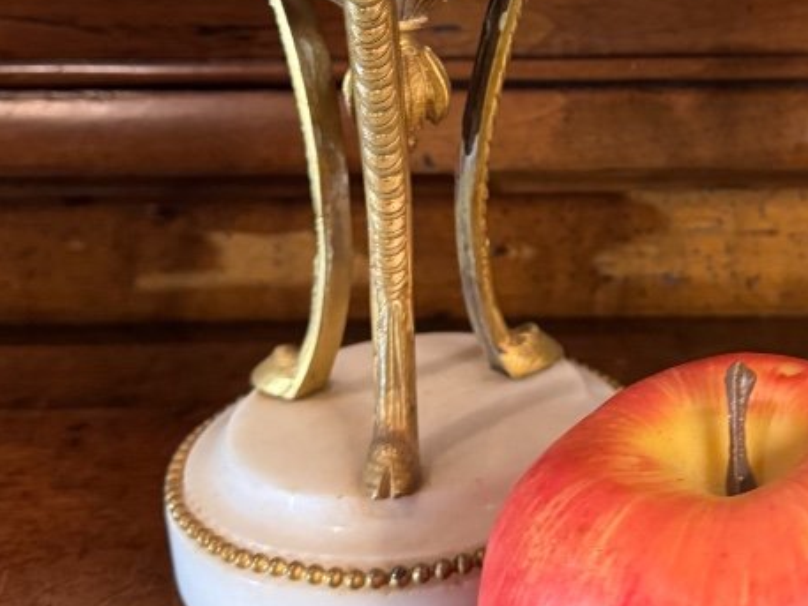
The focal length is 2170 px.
The range from the camera to the round marble base at [347, 545] is 0.366 m.
